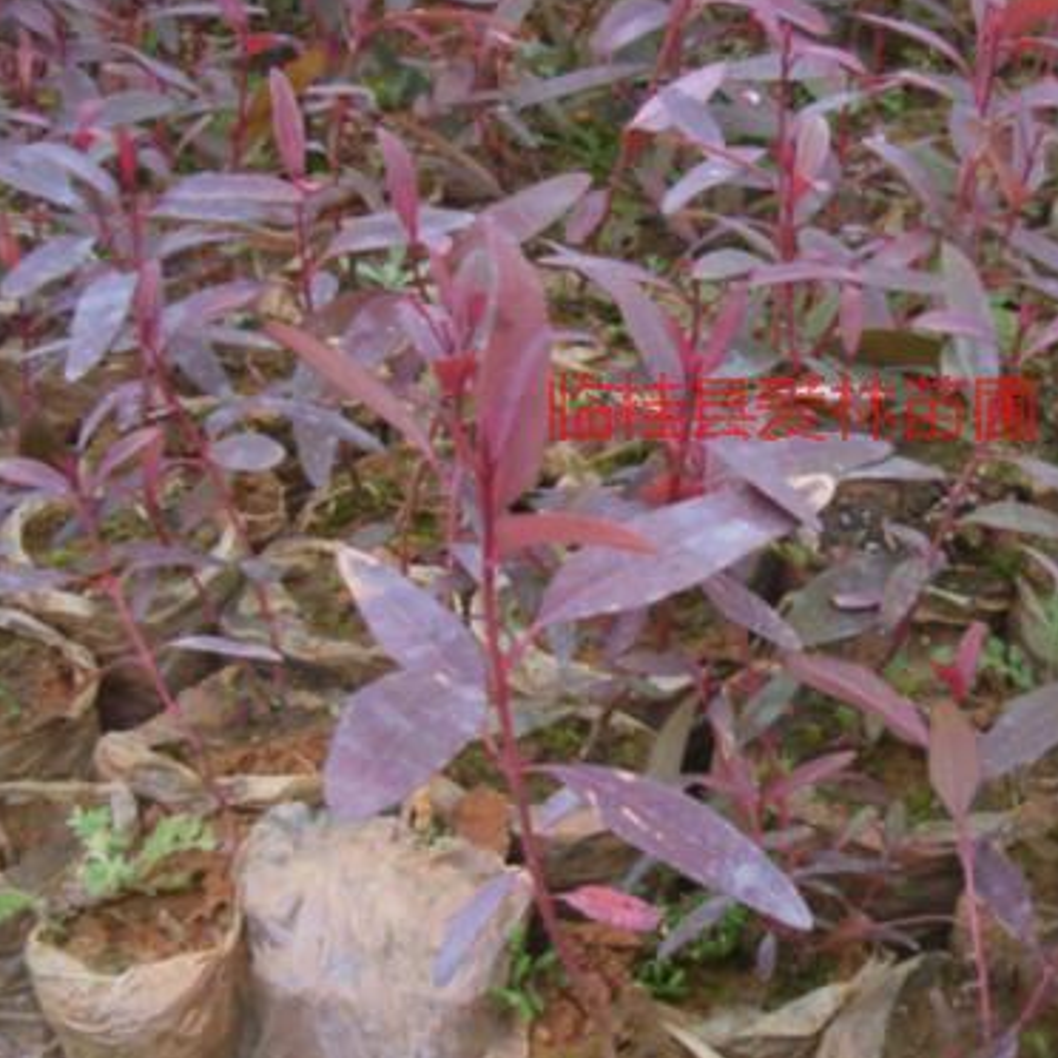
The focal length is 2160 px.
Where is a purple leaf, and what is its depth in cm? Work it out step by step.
Location: (513, 373)
Edges: (499, 226), (513, 501)
Span in pixels = √((513 - 499)² + (501 - 226)²) = 275 px
True span ≈ 6.5 cm
Distance = focal length × true span / span in pixels = 2160 × 6.5 / 275 = 51.1 cm
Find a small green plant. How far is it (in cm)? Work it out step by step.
Location: (132, 854)
Edges: (78, 868), (214, 834)
Span in pixels = √((214 - 78)² + (868 - 834)²) = 140 px
True span ≈ 4.6 cm
Distance = focal length × true span / span in pixels = 2160 × 4.6 / 140 = 71.0 cm
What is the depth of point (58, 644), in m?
0.786
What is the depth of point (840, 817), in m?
0.704
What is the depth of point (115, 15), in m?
0.903
